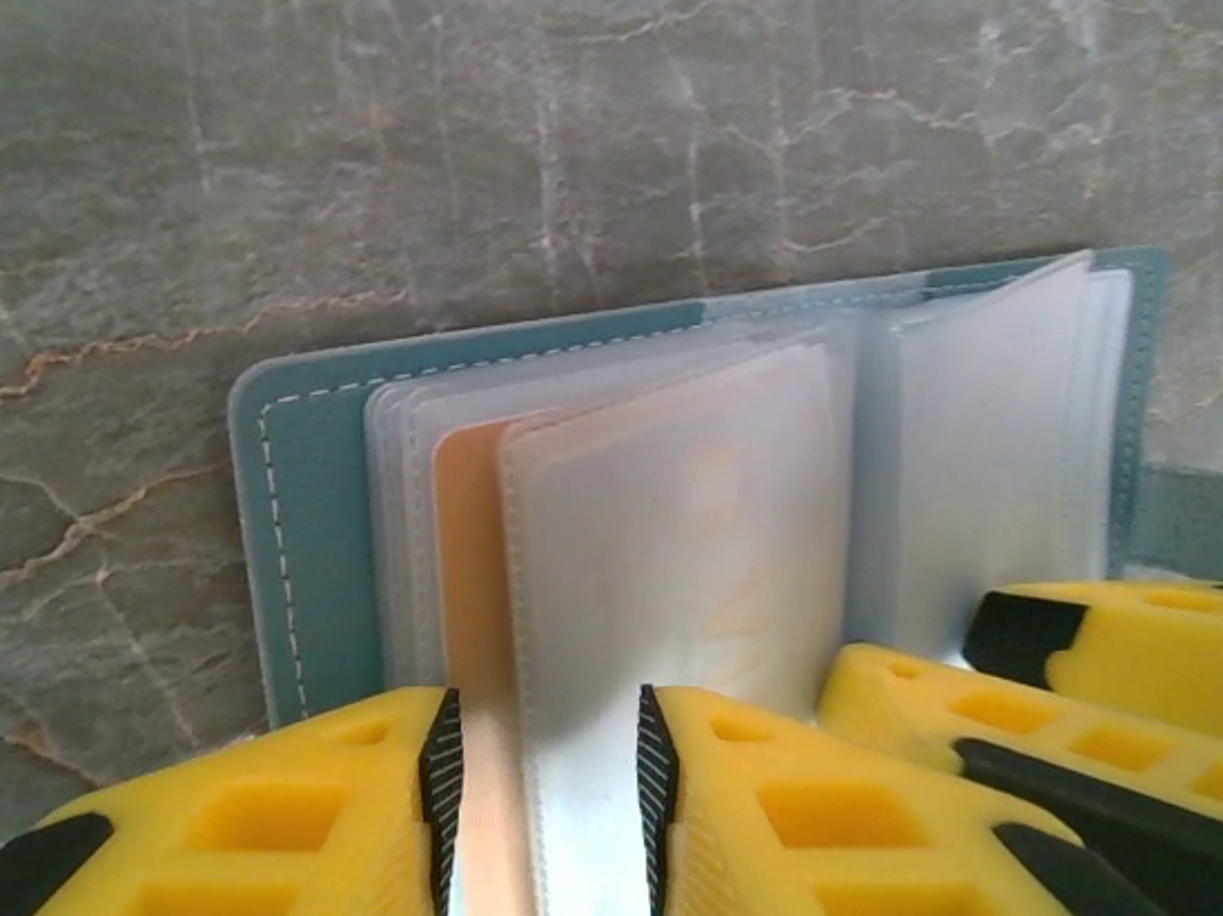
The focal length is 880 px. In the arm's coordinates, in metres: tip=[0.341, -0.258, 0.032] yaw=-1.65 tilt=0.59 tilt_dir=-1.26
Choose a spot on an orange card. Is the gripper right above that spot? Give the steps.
Orange card: pixel (471, 602)
Where the gripper would land: (514, 694)
Error right in the picture ~ -0.005 m
Error up in the picture ~ 0.013 m
Picture right, in the arm's axes = (cos(yaw), sin(yaw)) = (cos(-1.65), sin(-1.65)) = (-0.079, -0.997)
Picture up, in the arm's axes = (-sin(yaw), cos(yaw)) = (0.997, -0.079)
Move = error right * picture right + error up * picture up = -0.005 * (-0.079, -0.997) + 0.013 * (0.997, -0.079) = (0.013, 0.004) m
Target = tip + move = (0.341, -0.258) + (0.013, 0.004) = (0.354, -0.254) m
Distance to move = sqrt(0.013**2 + 0.004**2) = 0.014 m
Lined up (within 0.02 m)? 0.014 < 0.02, so yes
